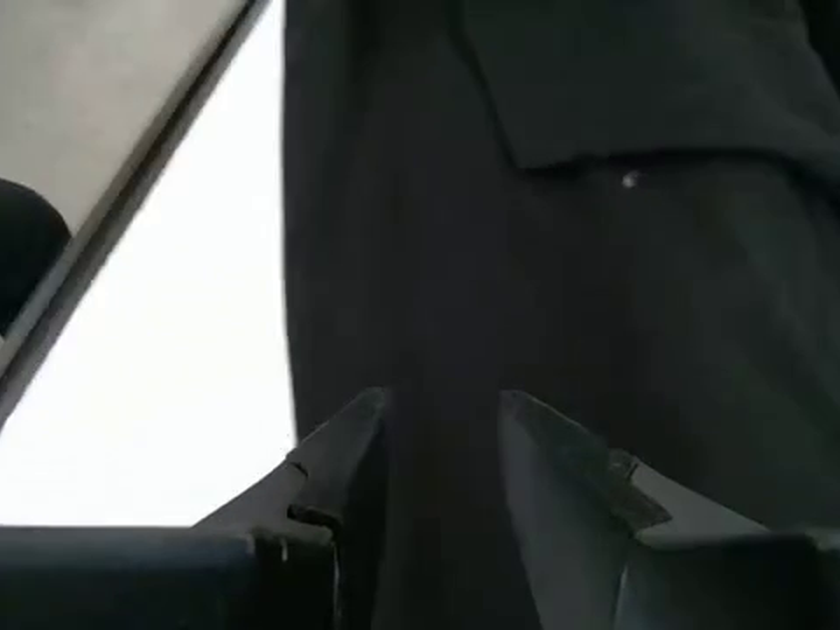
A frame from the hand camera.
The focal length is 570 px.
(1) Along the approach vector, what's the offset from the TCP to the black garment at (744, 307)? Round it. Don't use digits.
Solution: Eight centimetres.
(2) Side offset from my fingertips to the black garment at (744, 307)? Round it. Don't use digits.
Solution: Right: eleven centimetres.
